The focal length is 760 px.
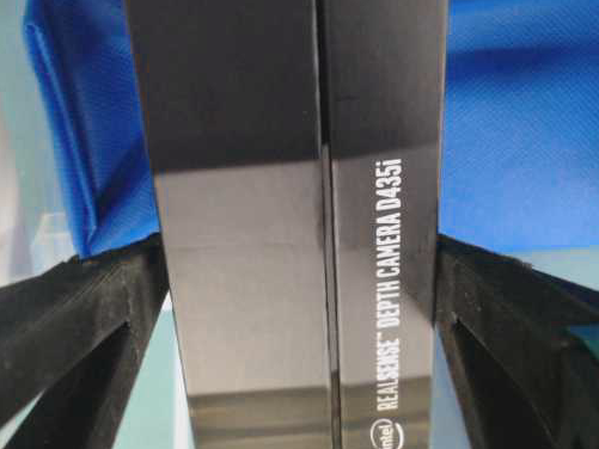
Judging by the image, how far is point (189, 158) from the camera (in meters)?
0.131

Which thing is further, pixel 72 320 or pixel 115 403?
pixel 115 403

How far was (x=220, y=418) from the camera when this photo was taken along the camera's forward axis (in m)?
0.159

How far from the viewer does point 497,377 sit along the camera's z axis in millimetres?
134

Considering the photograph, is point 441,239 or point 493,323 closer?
point 493,323

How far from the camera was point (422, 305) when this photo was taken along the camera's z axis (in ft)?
0.486

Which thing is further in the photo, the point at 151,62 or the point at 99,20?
the point at 99,20

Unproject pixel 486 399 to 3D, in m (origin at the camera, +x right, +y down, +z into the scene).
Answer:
(0.032, 0.030, 0.133)

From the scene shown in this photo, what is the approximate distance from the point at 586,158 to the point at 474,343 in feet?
0.399

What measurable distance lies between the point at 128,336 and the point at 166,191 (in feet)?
0.116

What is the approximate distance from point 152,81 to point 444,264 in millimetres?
62

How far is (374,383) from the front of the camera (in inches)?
6.19

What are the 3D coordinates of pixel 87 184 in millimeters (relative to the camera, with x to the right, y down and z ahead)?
(-59, -11, 211)

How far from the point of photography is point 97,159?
8.41 inches

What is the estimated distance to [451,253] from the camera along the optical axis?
14.2 cm

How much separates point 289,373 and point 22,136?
141 mm

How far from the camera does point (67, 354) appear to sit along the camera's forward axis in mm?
118

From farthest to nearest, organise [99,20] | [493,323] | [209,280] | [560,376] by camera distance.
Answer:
[99,20] > [209,280] > [493,323] > [560,376]

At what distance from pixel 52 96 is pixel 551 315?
138 millimetres

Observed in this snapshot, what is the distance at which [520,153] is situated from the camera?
234 millimetres

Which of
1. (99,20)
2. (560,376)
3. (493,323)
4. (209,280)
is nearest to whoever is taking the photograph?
(560,376)

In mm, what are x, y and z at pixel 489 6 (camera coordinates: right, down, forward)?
(52, -60, 211)
